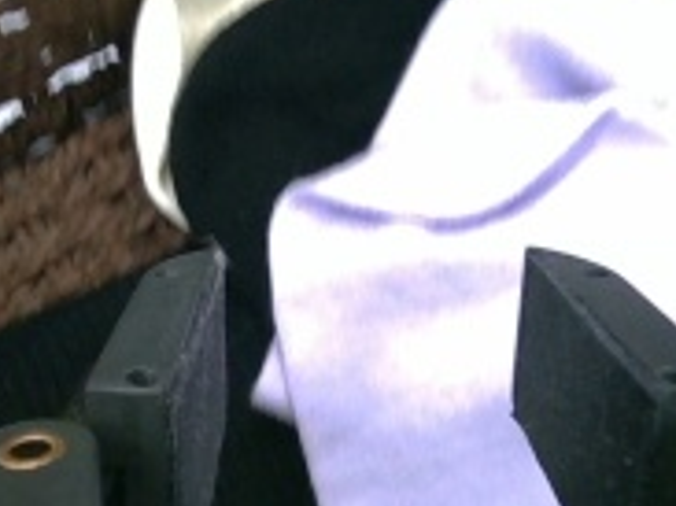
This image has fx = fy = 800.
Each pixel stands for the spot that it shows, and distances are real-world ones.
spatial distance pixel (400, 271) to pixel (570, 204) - 0.032 metres.
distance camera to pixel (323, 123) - 0.167 metres.
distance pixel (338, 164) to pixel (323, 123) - 0.010 metres.
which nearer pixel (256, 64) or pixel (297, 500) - Pixel (297, 500).
